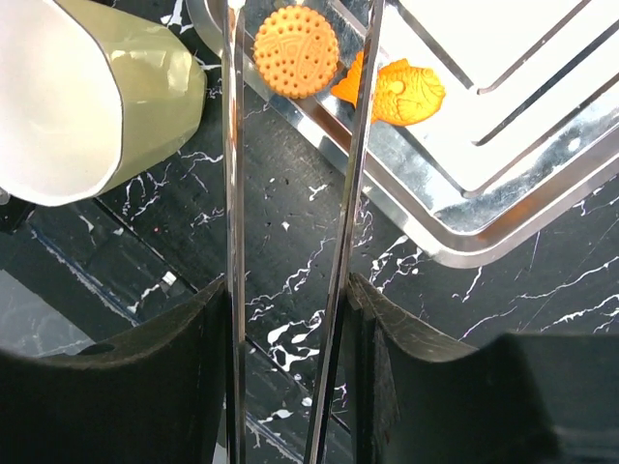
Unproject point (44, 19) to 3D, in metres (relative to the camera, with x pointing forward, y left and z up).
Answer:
(0.132, 0.093, 0.076)

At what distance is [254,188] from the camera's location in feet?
0.87

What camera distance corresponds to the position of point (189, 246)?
0.962ft

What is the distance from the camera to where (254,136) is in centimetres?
25.1

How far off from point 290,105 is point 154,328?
0.18 m

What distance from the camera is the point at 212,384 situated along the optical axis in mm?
103

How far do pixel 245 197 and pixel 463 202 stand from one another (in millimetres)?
149

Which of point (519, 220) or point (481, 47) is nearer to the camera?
point (481, 47)

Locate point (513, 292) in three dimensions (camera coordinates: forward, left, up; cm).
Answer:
(26.9, -14.5, -4.0)

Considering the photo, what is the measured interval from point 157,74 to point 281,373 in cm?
25.8

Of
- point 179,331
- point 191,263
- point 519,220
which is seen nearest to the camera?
point 179,331

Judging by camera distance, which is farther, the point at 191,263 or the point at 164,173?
the point at 191,263

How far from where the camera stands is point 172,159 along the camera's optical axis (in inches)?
10.49

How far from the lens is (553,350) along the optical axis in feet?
0.11

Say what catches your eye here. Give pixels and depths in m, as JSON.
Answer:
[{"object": "round orange biscuit", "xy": [296, 50], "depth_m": 0.210}, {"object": "orange fish-shaped cake", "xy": [398, 92], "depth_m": 0.211}]

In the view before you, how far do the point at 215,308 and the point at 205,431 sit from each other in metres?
0.03

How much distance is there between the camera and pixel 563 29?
7.98 inches

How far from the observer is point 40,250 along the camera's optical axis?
0.32m
